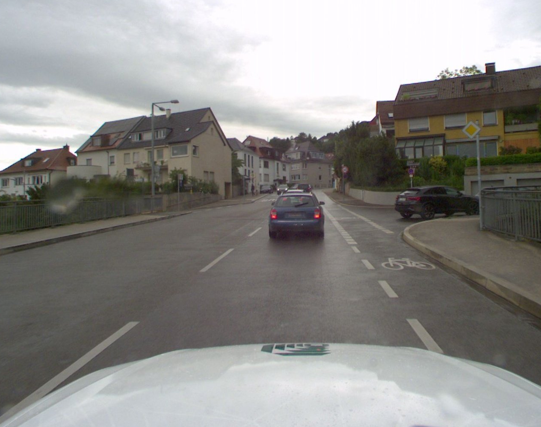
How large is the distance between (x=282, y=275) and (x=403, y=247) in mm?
4180

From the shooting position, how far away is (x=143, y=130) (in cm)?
5734

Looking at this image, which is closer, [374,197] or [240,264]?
[240,264]

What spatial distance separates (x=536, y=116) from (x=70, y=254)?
39749 mm

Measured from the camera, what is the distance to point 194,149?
2183 inches

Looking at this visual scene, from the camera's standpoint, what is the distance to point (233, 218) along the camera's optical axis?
2305 centimetres

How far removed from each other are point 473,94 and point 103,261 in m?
36.8

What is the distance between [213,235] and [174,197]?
30835 millimetres

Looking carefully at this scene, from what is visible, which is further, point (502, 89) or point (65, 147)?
point (65, 147)

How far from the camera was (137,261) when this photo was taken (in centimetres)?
978

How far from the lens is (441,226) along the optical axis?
1363 cm

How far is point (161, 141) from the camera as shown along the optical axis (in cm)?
5270

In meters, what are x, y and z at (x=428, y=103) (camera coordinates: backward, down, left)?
(-37.78, -10.22, -14.91)

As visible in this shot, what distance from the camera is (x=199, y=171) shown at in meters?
49.4

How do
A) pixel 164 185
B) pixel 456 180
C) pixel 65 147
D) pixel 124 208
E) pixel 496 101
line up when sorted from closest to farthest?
1. pixel 124 208
2. pixel 456 180
3. pixel 496 101
4. pixel 164 185
5. pixel 65 147

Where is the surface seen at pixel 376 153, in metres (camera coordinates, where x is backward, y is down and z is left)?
(-35.08, -5.11, -9.18)

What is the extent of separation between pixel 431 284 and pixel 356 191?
3957cm

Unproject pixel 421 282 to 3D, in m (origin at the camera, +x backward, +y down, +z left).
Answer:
(-6.72, 1.10, -2.45)

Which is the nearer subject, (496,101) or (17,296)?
(17,296)

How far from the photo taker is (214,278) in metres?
7.39

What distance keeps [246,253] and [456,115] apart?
33881mm

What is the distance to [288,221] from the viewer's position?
12.0 m

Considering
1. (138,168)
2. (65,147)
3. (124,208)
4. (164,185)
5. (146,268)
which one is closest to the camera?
(146,268)
